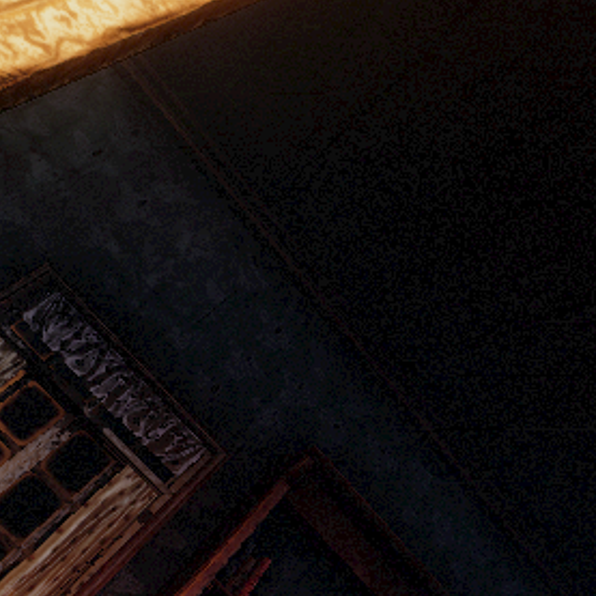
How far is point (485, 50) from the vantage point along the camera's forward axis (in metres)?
3.50

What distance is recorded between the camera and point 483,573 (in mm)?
5122

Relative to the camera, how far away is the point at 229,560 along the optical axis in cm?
399

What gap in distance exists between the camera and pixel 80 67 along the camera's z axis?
1265 mm

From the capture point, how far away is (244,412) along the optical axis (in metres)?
4.67

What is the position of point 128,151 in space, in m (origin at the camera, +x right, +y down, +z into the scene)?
(-1.06, -0.93, 4.96)

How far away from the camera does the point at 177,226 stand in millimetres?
4933

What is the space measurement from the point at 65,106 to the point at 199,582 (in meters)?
3.08

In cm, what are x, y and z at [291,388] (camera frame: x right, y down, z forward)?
(-1, 66, 490)

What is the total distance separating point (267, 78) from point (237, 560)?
2.94m

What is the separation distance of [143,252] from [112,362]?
799 millimetres

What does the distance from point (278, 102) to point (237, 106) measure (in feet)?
1.22

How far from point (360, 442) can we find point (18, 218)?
261 cm

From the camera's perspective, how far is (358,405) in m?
5.12

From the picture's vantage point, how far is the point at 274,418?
475cm

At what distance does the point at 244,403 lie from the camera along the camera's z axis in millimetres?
4690

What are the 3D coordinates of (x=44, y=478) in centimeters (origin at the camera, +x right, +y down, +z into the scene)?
(-135, 102, 400)

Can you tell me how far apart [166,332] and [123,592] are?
5.21 ft
